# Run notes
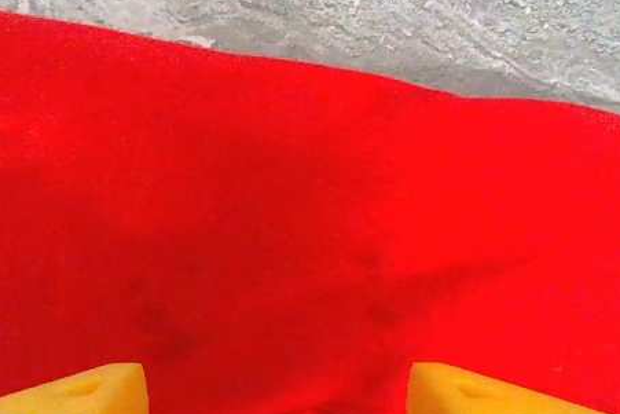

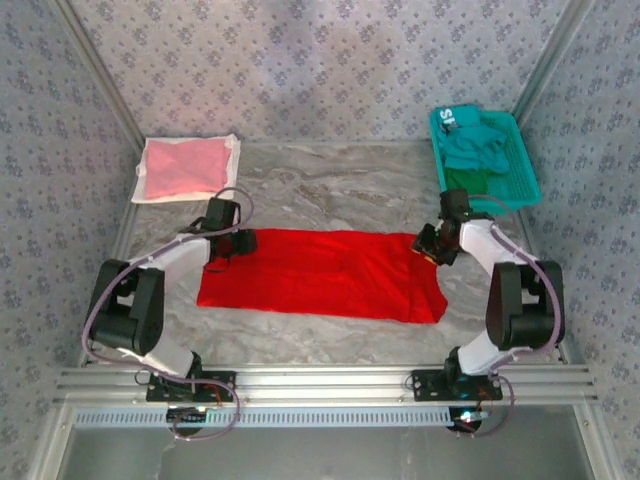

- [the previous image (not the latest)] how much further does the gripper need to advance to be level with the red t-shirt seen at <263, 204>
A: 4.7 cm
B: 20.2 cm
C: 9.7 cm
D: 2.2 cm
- A: 4.7 cm
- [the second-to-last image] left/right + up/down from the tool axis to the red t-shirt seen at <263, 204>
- Left by 0.3 cm, up by 1.3 cm
